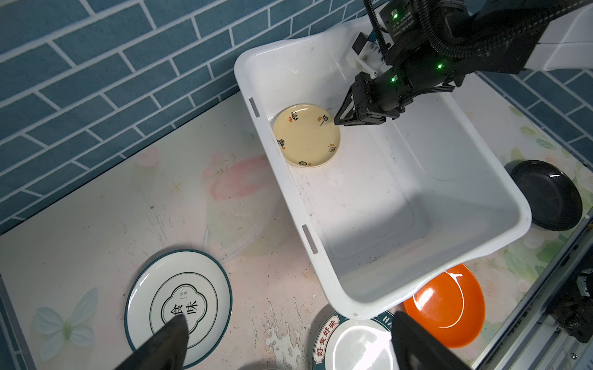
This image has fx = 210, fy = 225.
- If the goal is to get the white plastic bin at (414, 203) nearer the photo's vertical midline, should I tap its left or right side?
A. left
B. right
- B
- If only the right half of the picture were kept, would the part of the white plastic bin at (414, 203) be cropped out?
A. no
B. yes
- A
